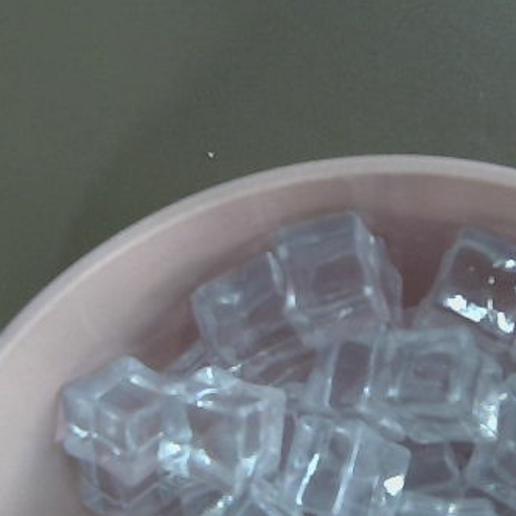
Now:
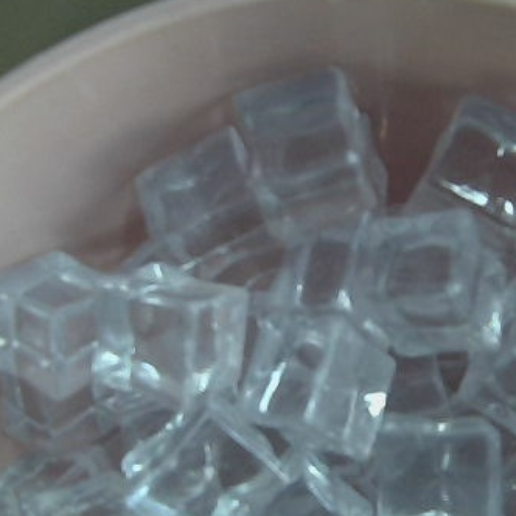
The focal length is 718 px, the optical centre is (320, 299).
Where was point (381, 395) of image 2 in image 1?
[399, 478]
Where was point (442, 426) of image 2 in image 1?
[451, 508]
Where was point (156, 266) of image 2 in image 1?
[208, 370]
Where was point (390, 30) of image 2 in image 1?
[396, 191]
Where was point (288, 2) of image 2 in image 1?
[313, 183]
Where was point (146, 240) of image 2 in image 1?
[199, 340]
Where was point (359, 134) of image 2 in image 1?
[375, 256]
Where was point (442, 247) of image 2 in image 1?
[446, 354]
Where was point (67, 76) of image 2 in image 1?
[142, 245]
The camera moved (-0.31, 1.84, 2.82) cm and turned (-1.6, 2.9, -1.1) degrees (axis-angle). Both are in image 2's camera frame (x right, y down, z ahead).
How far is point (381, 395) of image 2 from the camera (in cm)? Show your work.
Match in image 1: (399, 478)
Lens distortion: small
Without the rotation = (399, 478) rotated by (1.6, -2.9, 1.1) degrees = (359, 457)
Disparity in y = 457 − 395 = 62 px
Pixels from centre = 457 − 299 = 158 px
Depth = (focal length × move down − pixels from centre × move ahead) ÷ disparity = (718 × 1.84 − 158 × 2.82) ÷ 62 = (1321.12 − 445.56) ÷ 62 = 875.56 ÷ 62 = 14.1 cm
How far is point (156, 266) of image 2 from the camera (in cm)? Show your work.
Match in image 1: (208, 370)
Lens distortion: small
Without the rotation = (208, 370) rotated by (1.6, -2.9, 1.1) degrees = (170, 348)
Disparity in y = 348 − 266 = 82 px
Pixels from centre = 348 − 299 = 49 px
Depth = (focal length × move down − pixels from centre × move ahead) ÷ disparity = (718 × 1.84 − 49 × 2.82) ÷ 82 = (1321.12 − 138.18) ÷ 82 = 1182.94 ÷ 82 = 14.4 cm
